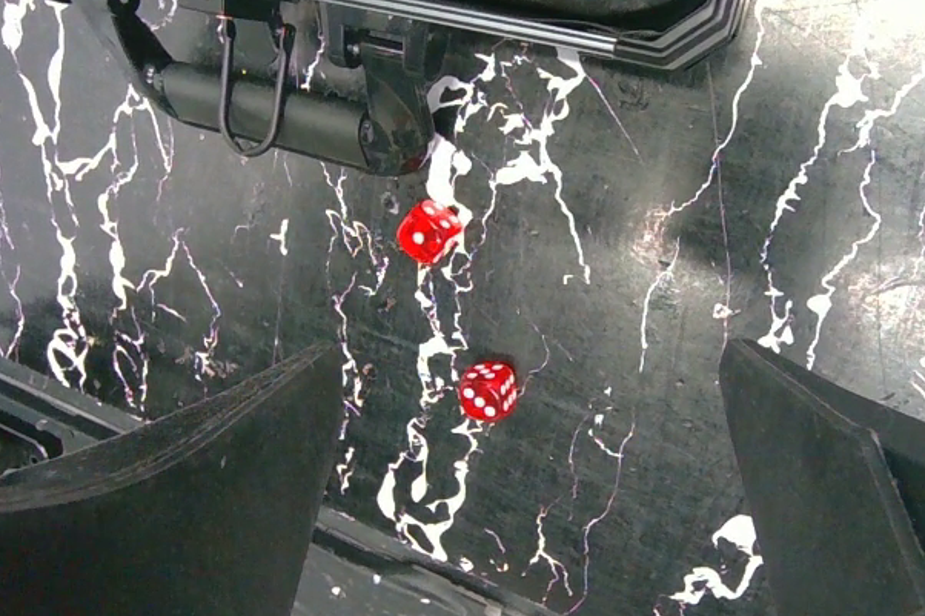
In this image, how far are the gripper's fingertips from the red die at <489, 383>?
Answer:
The red die at <489, 383> is 108 millimeters away.
